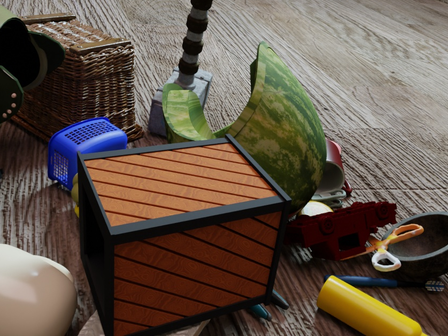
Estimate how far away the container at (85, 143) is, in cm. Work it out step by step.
Edge pixels: (48, 177), (116, 126)
Real size across the view: about 13.1 cm
Apparent size = sqrt((116 - 48)^2 + (177 - 126)^2) = 85 px
Focal length: about 490 px
Distance from the camera = focal length * real size / apparent size = 490 * 13.1 / 85 = 75.5 cm
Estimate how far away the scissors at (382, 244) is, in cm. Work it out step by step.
Edge pixels: (340, 260), (423, 228)
Real size across the view: about 12.4 cm
Apparent size = sqrt((423 - 340)^2 + (260 - 228)^2) = 89 px
Distance from the camera = focal length * real size / apparent size = 490 * 12.4 / 89 = 68.3 cm
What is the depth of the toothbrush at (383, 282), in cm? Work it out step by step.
Edge pixels: (342, 280), (444, 286)
Real size across the view: about 13.8 cm
Apparent size = sqrt((444 - 342)^2 + (286 - 280)^2) = 102 px
Distance from the camera = focal length * real size / apparent size = 490 * 13.8 / 102 = 66.3 cm
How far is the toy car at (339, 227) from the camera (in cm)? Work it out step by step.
Edge pixels: (284, 243), (395, 216)
Real size across the view: about 16.2 cm
Apparent size = sqrt((395 - 284)^2 + (243 - 216)^2) = 114 px
Distance from the camera = focal length * real size / apparent size = 490 * 16.2 / 114 = 69.6 cm
